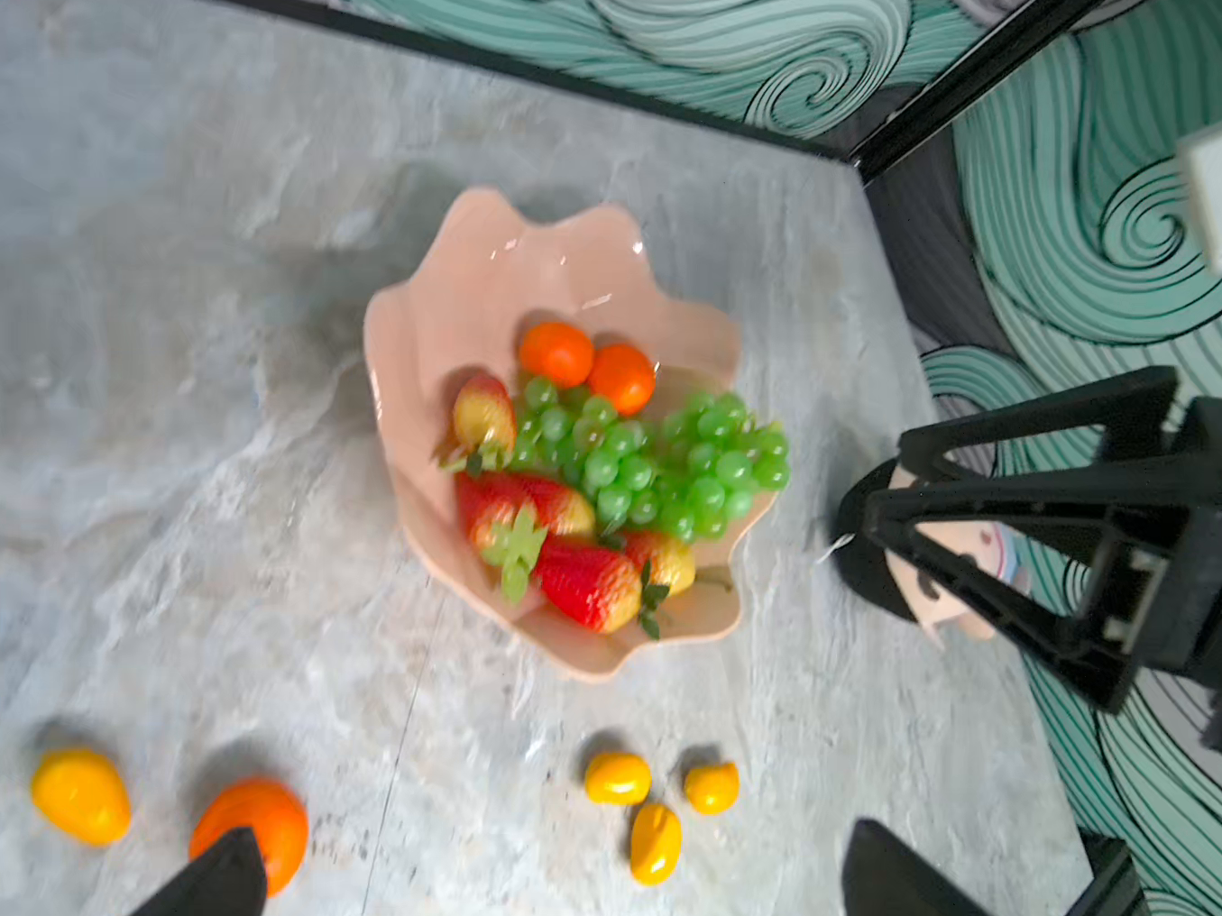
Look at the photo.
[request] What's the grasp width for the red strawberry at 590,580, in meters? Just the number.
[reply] 0.037
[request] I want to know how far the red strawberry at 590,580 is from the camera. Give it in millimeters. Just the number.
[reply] 303
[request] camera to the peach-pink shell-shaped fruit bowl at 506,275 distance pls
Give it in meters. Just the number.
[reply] 0.349
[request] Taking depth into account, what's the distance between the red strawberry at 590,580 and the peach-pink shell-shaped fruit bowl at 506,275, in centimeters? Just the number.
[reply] 17.1
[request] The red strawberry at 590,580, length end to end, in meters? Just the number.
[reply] 0.055
